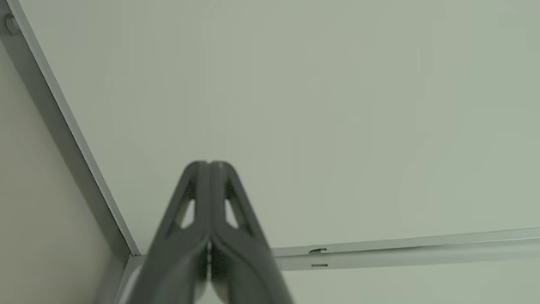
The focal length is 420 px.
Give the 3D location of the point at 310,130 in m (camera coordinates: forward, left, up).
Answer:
(0.745, -0.068, 0.037)

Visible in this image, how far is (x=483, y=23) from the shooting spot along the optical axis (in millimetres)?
630

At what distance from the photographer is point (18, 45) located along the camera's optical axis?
70.7 cm

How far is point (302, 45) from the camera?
0.655 m

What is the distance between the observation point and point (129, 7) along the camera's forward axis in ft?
2.019

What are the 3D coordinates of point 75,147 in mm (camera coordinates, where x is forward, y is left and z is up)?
(857, 418, 11)

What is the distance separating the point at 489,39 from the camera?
644mm

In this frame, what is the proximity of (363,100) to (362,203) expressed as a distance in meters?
0.222

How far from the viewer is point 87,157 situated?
77.7 centimetres

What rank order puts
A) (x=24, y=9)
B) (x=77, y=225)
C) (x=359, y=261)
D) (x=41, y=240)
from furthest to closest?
(x=359, y=261)
(x=77, y=225)
(x=41, y=240)
(x=24, y=9)

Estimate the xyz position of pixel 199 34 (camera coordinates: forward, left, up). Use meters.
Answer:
(0.644, 0.107, 0.183)

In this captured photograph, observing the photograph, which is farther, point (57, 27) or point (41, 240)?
point (41, 240)

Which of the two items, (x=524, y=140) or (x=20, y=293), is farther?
(x=524, y=140)

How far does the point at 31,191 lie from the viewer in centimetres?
69.7

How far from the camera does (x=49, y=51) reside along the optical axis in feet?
2.148

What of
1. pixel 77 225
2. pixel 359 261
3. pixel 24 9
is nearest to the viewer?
pixel 24 9

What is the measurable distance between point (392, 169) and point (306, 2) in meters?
0.344

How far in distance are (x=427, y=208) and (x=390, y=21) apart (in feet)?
1.251

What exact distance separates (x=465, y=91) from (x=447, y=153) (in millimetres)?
119

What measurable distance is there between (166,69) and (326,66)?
255mm

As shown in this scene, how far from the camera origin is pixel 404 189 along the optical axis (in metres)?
0.819

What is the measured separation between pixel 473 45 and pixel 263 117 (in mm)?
323

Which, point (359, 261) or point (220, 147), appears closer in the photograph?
point (220, 147)
